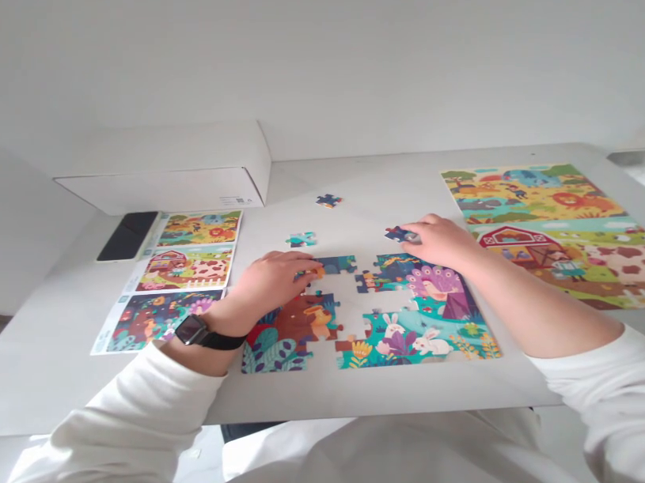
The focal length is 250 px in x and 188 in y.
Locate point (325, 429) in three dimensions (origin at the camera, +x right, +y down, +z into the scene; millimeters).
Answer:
(4, 386, 348)

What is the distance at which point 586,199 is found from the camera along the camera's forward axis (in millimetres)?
506

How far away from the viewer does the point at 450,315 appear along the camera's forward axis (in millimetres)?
354

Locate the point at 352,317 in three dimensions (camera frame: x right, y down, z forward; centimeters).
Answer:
(4.6, 15.5, 36.6)

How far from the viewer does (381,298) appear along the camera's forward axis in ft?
1.258

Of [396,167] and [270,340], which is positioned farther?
[396,167]

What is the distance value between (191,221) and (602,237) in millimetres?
816

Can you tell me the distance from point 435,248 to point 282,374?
1.061ft

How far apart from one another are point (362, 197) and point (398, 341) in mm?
397

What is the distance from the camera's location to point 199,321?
0.291 metres

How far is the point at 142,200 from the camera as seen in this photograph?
21.74 inches

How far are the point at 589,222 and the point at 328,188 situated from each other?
0.537 metres

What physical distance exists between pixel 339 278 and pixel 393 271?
9.4cm

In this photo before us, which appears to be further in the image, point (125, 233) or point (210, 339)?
point (125, 233)

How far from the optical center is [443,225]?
0.388m

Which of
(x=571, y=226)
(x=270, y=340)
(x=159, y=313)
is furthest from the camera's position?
(x=571, y=226)

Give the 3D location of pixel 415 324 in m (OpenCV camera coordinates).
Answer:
(0.138, 0.163, 0.348)

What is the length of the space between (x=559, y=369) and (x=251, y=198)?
606mm

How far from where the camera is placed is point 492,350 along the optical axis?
312 millimetres

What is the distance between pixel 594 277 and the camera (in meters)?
0.382

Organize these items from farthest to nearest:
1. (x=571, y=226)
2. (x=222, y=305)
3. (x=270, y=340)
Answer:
(x=571, y=226)
(x=270, y=340)
(x=222, y=305)

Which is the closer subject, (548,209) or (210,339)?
(210,339)

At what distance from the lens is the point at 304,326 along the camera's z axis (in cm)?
36.5
